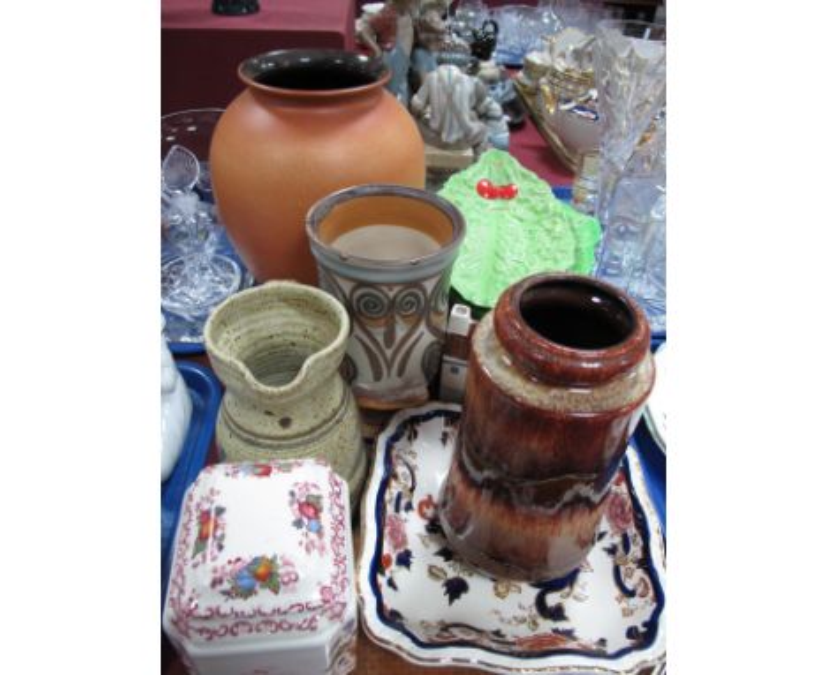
Which object lies further away from the lens, the orange ceramic vase @ (x=304, y=151) or the brown drip glaze vase @ (x=543, y=423)? the orange ceramic vase
Measure the width of the orange ceramic vase @ (x=304, y=151) from the image. (Unit: centimetres) approximately 19.2 centimetres
How long is the brown drip glaze vase @ (x=543, y=423) please (centimetres)? approximately 19.5 centimetres
Edge to edge, how wide is the brown drip glaze vase @ (x=543, y=423) (centimetres)? approximately 10.4 centimetres
Camera distance of the box lid (centimetres)? approximately 50.2 centimetres
